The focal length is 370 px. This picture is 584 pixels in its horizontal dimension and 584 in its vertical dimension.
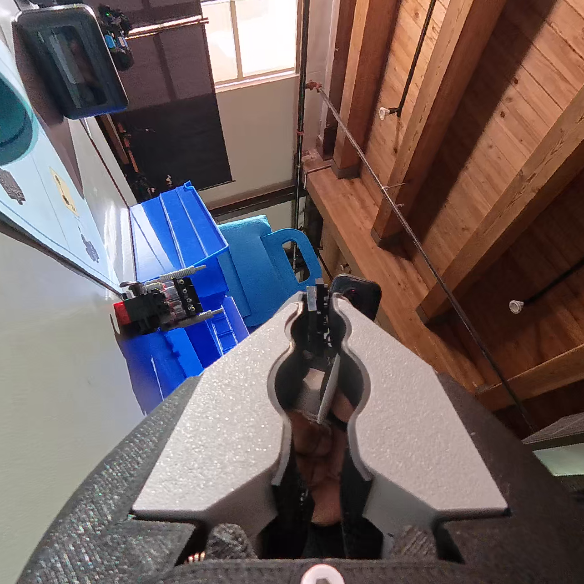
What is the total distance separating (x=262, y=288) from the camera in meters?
0.843

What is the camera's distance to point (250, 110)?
4.681 meters

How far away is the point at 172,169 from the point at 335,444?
4885 millimetres

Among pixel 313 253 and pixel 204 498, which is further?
pixel 313 253

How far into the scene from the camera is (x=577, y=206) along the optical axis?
247.3cm

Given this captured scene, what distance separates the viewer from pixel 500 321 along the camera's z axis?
3.419 m

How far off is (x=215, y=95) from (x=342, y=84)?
149.6 centimetres

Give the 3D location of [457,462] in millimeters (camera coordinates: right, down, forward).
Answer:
(33, 34, 65)

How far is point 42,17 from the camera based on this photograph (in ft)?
1.147

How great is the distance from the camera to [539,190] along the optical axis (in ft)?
7.967

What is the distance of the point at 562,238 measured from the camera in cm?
262.0

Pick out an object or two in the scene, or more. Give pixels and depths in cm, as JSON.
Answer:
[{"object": "blue parts bin", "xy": [187, 245], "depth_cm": 44.3}]

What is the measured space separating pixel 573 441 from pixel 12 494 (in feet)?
8.036

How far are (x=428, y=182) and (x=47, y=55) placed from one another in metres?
4.065

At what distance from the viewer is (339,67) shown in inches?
177.86

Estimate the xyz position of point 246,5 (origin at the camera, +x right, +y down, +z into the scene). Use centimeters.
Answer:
(-39.1, -266.6, 395.3)
